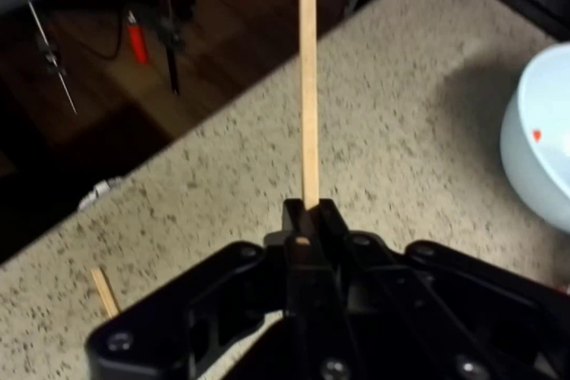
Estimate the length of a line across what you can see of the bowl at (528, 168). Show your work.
Real size ≈ 13.6 cm
Edge pixels: (538, 53), (538, 216)
Apparent size = 216 - 53 = 163 px
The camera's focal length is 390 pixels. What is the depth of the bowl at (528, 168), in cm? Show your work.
Depth = focal length · real size / apparent size = 390 · 13.6 / 163 = 32.5 cm
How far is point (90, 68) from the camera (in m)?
1.408
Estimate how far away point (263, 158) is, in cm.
35.1
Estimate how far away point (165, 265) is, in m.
0.301
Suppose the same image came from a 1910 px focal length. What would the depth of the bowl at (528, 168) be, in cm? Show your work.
Depth = focal length · real size / apparent size = 1910 · 13.6 / 163 = 159.4 cm
